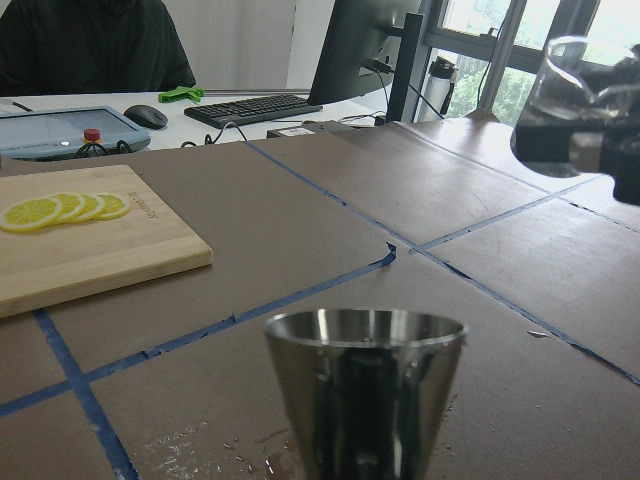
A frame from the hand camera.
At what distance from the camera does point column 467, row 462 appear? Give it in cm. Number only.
32
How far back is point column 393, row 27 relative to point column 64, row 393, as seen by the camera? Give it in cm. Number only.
79
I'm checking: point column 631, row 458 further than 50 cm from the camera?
No.
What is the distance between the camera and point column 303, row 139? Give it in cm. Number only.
88
